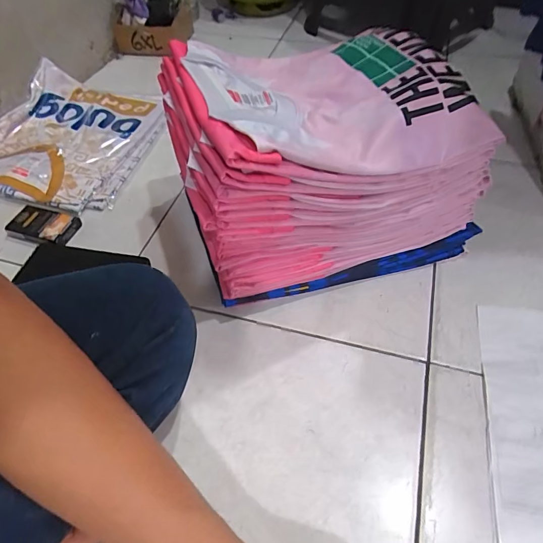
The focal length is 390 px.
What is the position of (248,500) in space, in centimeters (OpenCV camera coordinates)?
(-2.1, 21.3, 36.7)

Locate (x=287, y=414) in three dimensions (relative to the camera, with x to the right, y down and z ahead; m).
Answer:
(0.017, 0.150, 0.415)

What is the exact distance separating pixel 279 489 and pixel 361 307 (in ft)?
0.73

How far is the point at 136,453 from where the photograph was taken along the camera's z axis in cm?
24.9

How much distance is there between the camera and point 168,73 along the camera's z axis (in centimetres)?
45.0

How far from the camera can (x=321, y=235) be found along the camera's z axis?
0.42 metres

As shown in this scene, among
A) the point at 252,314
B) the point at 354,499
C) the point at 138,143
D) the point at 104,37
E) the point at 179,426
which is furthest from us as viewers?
the point at 104,37

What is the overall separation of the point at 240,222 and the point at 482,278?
0.32m

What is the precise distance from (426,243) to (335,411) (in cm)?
23.0

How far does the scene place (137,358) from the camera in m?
0.30

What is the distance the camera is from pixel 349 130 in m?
0.40

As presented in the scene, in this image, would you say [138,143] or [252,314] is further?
[138,143]

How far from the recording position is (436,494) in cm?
36.1

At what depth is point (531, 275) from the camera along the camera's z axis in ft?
1.60

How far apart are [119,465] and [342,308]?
314mm

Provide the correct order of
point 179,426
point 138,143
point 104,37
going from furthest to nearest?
point 104,37, point 138,143, point 179,426

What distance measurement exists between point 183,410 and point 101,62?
80.3cm

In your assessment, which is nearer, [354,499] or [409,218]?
[354,499]

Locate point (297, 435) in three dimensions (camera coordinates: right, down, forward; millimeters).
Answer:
(26, 167, 402)

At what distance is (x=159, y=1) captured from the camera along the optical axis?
2.704ft

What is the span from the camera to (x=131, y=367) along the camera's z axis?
29.9 centimetres

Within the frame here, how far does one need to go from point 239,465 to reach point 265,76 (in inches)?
17.09

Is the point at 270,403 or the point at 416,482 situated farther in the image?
the point at 270,403
